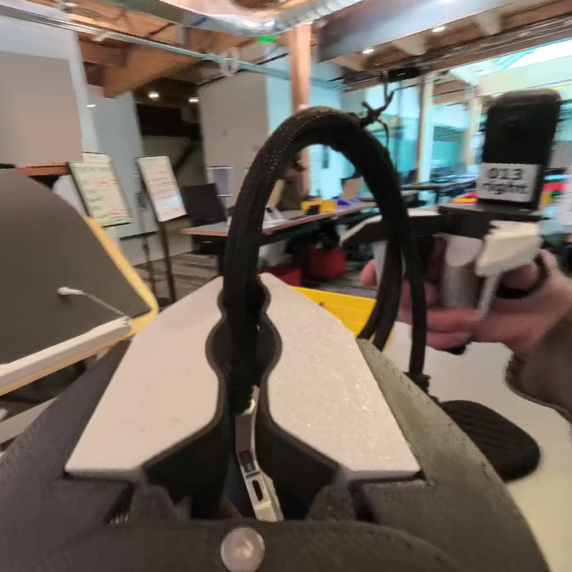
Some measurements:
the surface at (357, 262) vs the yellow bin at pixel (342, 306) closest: The yellow bin at pixel (342, 306).
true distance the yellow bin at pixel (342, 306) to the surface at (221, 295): 0.644 m.
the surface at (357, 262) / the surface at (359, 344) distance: 4.460 m.
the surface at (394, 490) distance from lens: 0.061 m.
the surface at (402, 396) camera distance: 0.079 m.
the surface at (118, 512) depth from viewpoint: 0.053 m.
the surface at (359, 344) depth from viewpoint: 0.094 m.
